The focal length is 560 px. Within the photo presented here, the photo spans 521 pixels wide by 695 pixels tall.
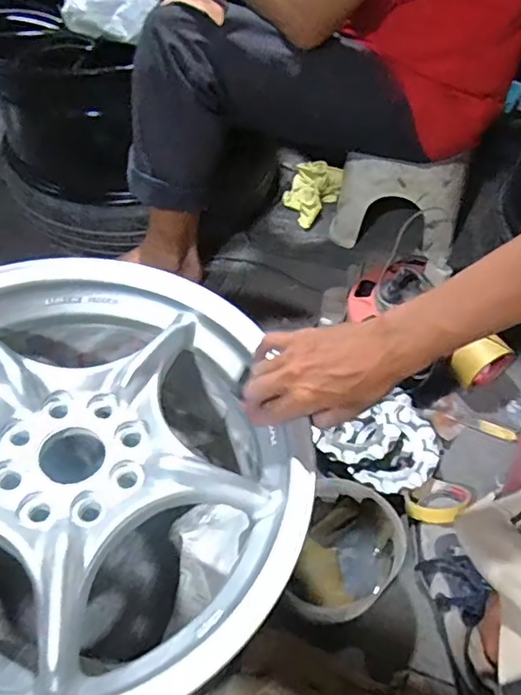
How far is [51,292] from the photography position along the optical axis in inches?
22.98

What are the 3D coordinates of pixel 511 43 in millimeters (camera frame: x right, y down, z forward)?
(355, -430, 736)

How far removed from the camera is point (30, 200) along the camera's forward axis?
3.296ft

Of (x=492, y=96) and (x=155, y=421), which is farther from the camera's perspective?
(x=492, y=96)

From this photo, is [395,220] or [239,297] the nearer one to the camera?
[239,297]

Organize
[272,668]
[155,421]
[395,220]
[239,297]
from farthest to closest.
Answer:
[395,220]
[239,297]
[272,668]
[155,421]

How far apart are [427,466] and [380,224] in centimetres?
55.7

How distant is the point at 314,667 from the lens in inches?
25.29

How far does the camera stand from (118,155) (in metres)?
0.926

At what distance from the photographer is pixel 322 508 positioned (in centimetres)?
75.2

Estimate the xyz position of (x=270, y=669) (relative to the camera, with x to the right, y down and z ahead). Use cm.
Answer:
(1.3, 34.5, 63.0)

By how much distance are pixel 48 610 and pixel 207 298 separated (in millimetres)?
310

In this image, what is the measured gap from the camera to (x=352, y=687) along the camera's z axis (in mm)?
637

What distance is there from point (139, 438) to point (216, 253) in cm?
60.7

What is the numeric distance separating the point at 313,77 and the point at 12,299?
1.524ft

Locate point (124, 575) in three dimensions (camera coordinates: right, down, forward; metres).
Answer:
(-0.133, 0.224, 0.583)

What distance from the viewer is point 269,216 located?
112.4 centimetres

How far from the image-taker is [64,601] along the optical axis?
421 millimetres

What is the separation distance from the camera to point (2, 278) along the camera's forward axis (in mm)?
560

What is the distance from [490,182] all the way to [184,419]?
858 mm

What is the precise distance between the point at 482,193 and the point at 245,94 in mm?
639

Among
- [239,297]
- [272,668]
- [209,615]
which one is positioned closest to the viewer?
[209,615]

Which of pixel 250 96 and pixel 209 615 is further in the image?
pixel 250 96
